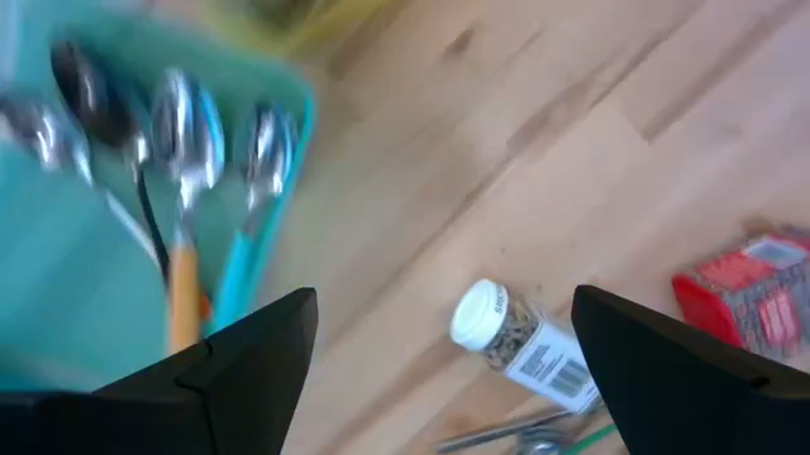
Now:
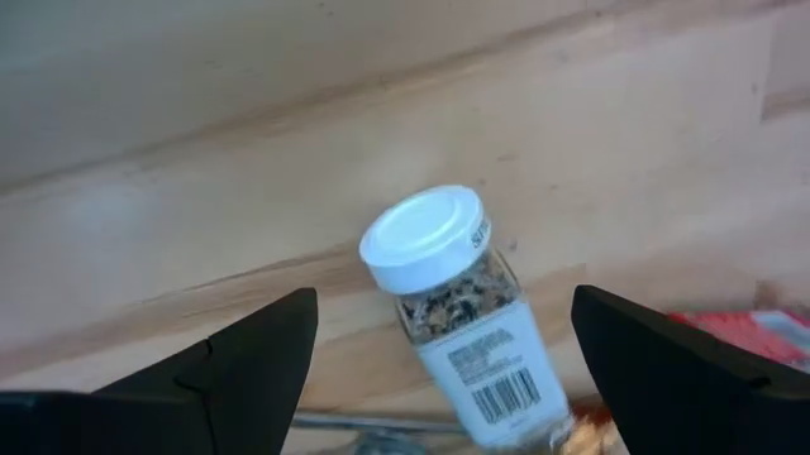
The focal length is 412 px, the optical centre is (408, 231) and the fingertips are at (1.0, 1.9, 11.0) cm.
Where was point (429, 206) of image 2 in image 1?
[473, 298]
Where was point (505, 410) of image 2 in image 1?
[576, 386]
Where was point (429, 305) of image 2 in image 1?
[496, 349]
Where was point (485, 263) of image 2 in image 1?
[513, 315]
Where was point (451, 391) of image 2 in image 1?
[537, 388]
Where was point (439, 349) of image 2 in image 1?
[513, 368]
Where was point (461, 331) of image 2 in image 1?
[519, 354]
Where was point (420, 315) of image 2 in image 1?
[495, 355]
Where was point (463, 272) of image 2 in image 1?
[502, 326]
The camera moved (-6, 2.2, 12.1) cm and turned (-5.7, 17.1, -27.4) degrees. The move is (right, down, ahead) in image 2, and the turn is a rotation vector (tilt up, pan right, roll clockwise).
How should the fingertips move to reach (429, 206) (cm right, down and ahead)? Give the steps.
Match in image 1: (473, 298)
Lens distortion: small
With the camera's turn undone = (473, 298) rotated by (5.7, -17.1, 27.4) degrees = (325, 251)
Parallax in x = 325 - 429 = -104 px
Pixels from centre = 325 - 408 = -83 px
Depth = (focal length * move right - pixels from centre * move ahead) / parallax = (412 * (-6) - (-83) * 12.1) / (-104) = (-2472 - (-1004.3)) / (-104) = -1467.7 / (-104) = 14.1 cm
Right of the camera = (x - centre x) * depth / focal length = (429 - 408) * 14.1 / 412 = 0.7 cm
Down from the camera = (y - centre y) * depth / focal length = (206 - 231) * 14.1 / 412 = -0.9 cm
From the fingertips = (right, down, depth) - fingertips = (0.7, -0.9, 14.1) - (1.0, 1.9, 11.0) = (-0.3, -2.8, 3.1) cm
Between the fingers? no
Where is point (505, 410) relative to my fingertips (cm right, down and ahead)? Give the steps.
Match in image 1: (576, 386)
Lens distortion: small
With the camera's turn undone = (576, 386) rotated by (5.7, -17.1, 27.4) degrees = (374, 363)
Parallax in x = 374 - 505 = -131 px
Pixels from centre = 374 - 408 = -34 px
Depth = (focal length * move right - pixels from centre * move ahead) / parallax = (412 * (-6) - (-34) * 12.1) / (-131) = (-2472 - (-411.4)) / (-131) = -2060.6 / (-131) = 15.7 cm
Right of the camera = (x - centre x) * depth / focal length = (505 - 408) * 15.7 / 412 = 3.7 cm
Down from the camera = (y - centre y) * depth / focal length = (410 - 231) * 15.7 / 412 = 6.8 cm
From the fingertips = (right, down, depth) - fingertips = (3.7, 6.8, 15.7) - (1.0, 1.9, 11.0) = (2.7, 4.9, 4.7) cm
Between the fingers? no
